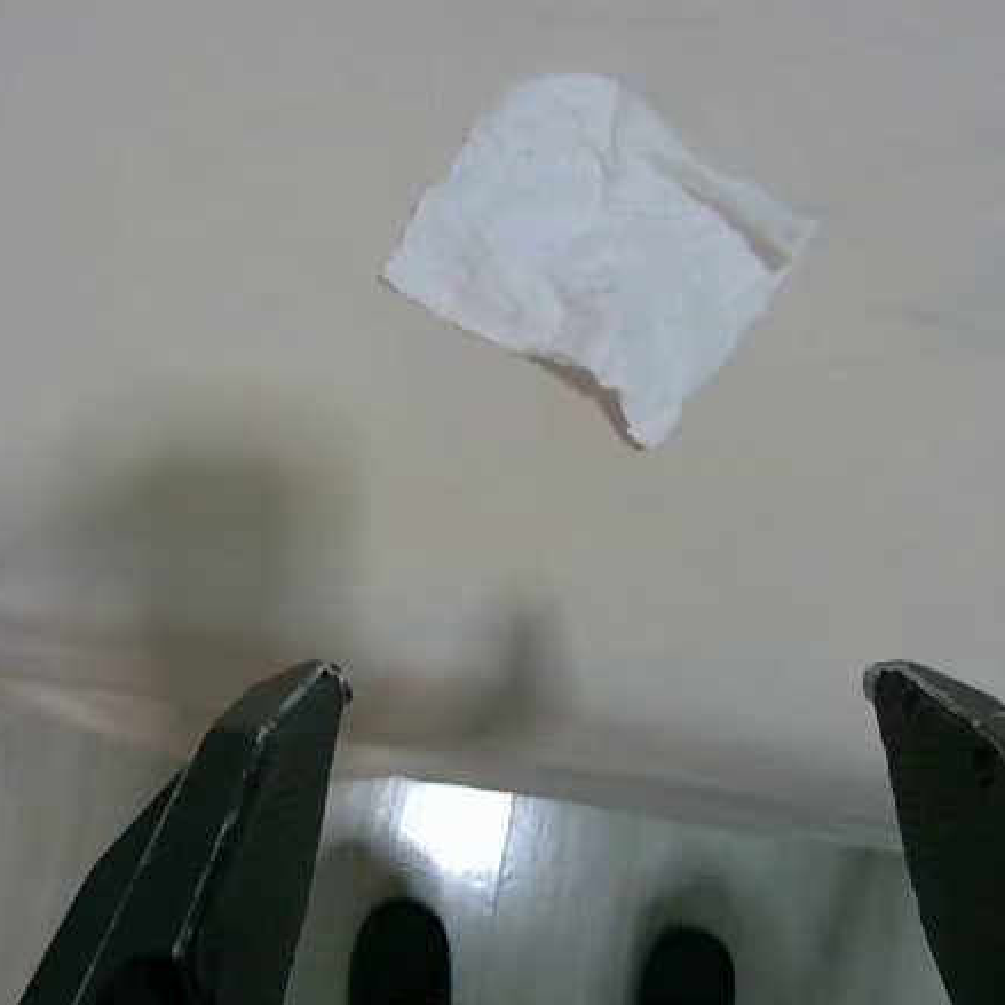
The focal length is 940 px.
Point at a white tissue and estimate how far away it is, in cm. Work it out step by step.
Pixel: (578, 239)
Edges: (460, 152), (734, 348)
Span in pixels = √((734 - 460)² + (348 - 152)²) = 337 px
True span ≈ 9.6 cm
Depth = focal length · true span / span in pixels = 940 · 9.6 / 337 = 26.8 cm
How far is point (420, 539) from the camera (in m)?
0.25
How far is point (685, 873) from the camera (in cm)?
66.8
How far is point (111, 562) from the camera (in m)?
0.24
